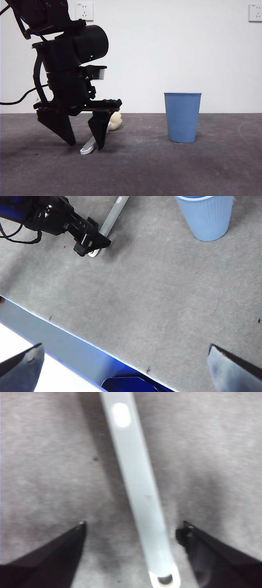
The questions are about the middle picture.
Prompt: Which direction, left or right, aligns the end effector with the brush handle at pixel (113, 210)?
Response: It's left for the brush handle at pixel (113, 210).

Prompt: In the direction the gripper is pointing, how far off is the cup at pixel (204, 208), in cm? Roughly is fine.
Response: That'd be 20 centimetres.

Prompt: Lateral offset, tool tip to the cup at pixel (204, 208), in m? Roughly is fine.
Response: It comes to 0.10 metres right.

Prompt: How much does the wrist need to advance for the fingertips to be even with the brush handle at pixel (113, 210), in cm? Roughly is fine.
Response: Approximately 37 centimetres.

